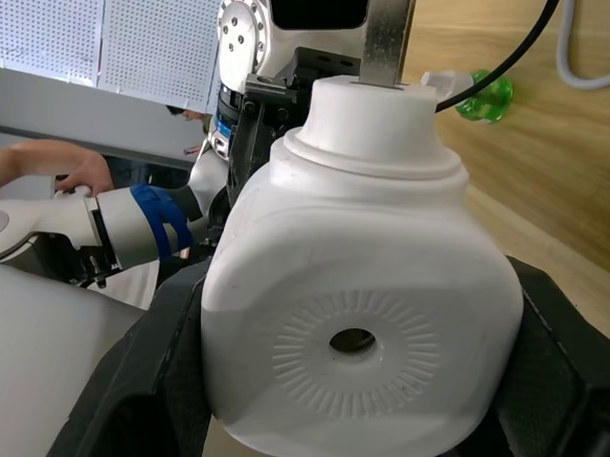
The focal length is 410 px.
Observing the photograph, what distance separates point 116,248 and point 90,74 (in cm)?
136.9

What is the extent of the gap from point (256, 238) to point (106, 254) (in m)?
0.28

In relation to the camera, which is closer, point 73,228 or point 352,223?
point 352,223

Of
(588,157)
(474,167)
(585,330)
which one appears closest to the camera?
(585,330)

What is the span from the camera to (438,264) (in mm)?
64

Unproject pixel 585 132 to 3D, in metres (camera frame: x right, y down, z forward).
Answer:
(0.196, -0.067, 0.278)

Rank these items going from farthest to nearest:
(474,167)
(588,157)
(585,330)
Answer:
(474,167), (588,157), (585,330)

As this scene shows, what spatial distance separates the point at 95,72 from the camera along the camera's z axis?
1.40m

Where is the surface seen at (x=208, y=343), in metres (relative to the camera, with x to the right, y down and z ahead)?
(-0.017, 0.020, 0.073)

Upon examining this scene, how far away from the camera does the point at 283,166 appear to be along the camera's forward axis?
0.07 m

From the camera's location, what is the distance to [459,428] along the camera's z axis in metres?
0.08

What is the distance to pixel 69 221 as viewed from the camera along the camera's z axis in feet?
0.96

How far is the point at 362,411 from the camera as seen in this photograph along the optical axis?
0.08 metres

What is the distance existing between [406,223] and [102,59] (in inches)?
63.66

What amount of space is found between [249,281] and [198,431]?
3.1 centimetres

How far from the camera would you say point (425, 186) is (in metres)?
0.07

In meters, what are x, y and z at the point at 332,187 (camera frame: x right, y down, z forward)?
(0.004, -0.007, 0.066)

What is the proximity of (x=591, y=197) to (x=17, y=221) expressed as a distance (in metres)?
0.39

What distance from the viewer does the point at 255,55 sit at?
0.789 ft

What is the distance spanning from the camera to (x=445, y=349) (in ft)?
0.24

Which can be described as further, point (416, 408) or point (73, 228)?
point (73, 228)

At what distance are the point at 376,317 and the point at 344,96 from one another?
3.7 centimetres

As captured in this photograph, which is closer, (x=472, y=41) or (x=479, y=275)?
(x=479, y=275)
